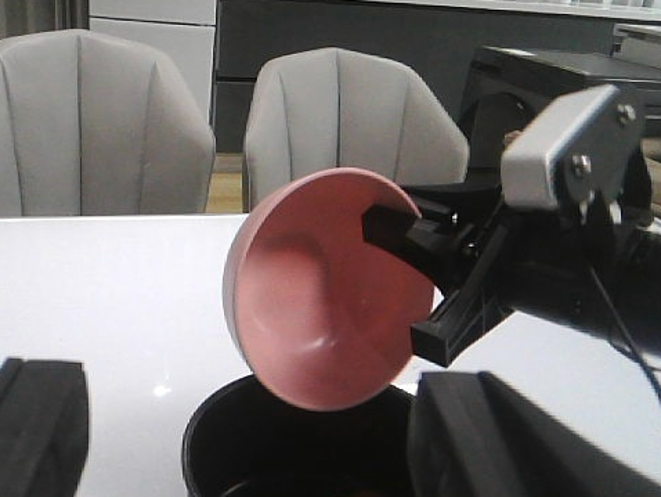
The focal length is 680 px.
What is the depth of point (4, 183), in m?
1.240
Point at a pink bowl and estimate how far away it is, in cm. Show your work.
Location: (322, 306)
Edges: (304, 177), (351, 404)
Apparent span = √((351 − 304)² + (404 − 177)²) = 232 px
Physical span ≈ 12.9 cm
Depth = focal length × physical span ÷ apparent span = 680 × 12.9 ÷ 232 = 37.8 cm
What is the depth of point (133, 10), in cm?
289.6
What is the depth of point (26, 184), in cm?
128.2
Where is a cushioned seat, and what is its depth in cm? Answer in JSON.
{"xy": [76, 122], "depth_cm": 130.8}
